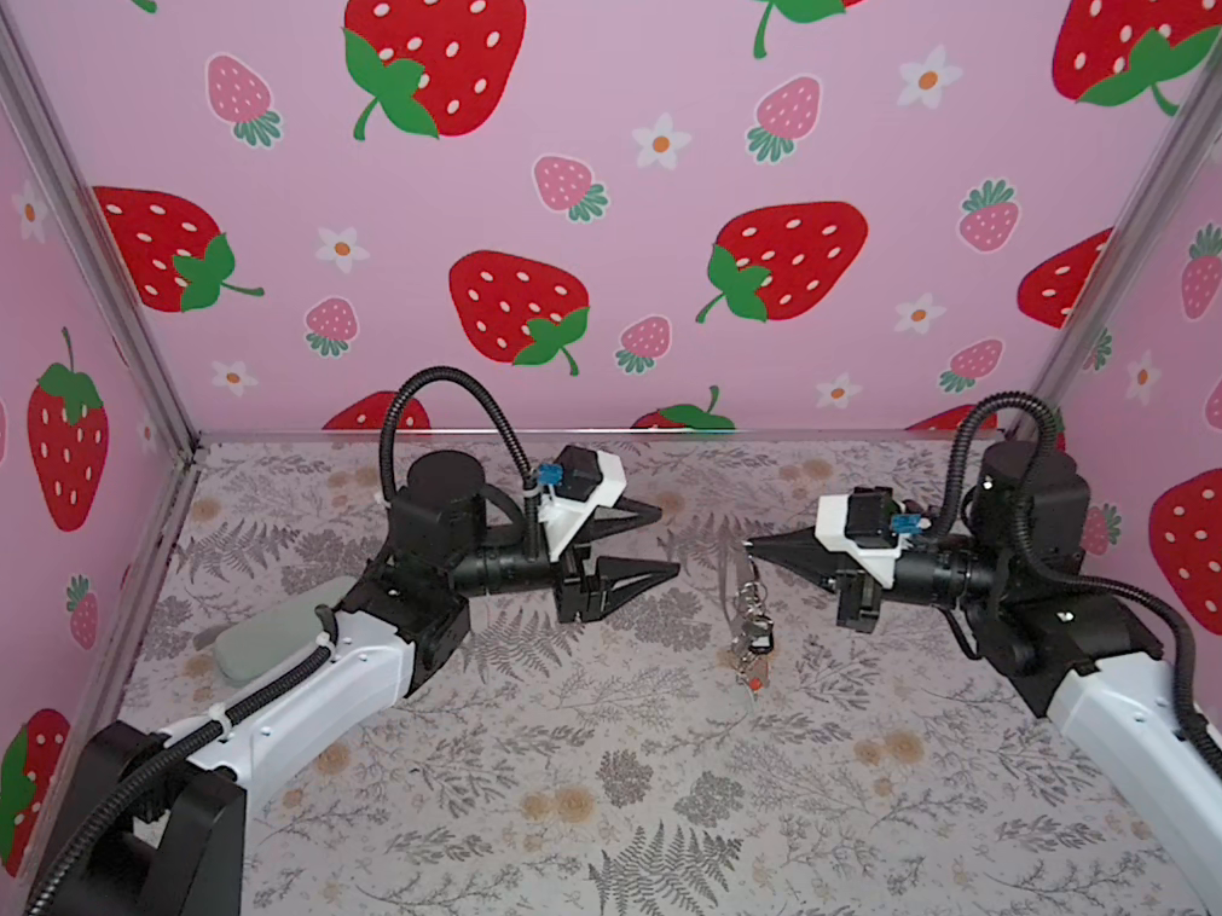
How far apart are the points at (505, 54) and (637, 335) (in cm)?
38.5
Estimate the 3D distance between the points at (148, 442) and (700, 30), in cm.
86.4
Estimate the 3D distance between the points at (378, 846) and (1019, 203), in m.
1.00
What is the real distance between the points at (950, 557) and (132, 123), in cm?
90.5
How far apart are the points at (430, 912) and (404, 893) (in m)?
0.03
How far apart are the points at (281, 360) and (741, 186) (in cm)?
63.1
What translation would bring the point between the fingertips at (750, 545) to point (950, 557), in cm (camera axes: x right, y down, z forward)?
12.9, 0.7, -6.6
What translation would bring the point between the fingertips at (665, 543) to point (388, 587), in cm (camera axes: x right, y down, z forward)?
-21.8, 3.2, -7.7
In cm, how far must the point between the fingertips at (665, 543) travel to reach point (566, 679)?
31.7
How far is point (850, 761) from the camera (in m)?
0.94
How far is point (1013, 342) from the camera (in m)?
1.16
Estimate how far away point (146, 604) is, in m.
1.09
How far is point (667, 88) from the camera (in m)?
0.92
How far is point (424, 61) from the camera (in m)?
0.89
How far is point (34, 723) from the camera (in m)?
0.94
